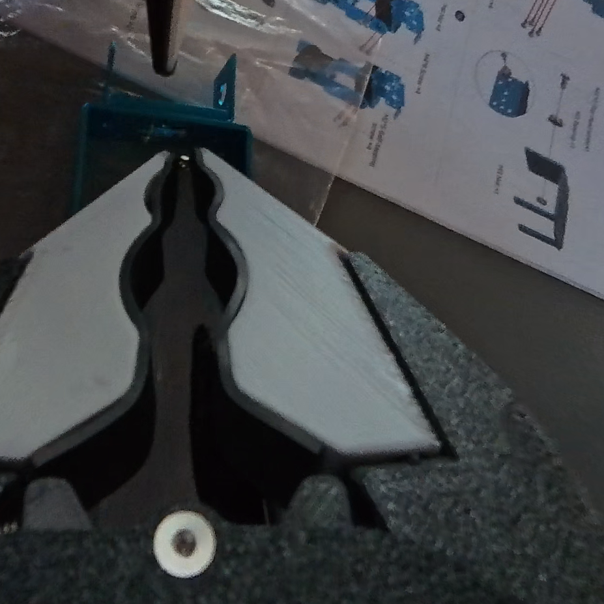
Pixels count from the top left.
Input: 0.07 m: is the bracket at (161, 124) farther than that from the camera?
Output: yep
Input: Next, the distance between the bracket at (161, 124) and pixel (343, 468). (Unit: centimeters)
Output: About 13.1 cm, straight-line.
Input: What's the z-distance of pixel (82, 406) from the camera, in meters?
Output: Estimated at 0.068 m.
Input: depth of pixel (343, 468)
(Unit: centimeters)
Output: I'd say 6.9 cm.
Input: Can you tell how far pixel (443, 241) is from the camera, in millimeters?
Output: Around 233 mm.
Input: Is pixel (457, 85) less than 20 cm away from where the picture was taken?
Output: nope
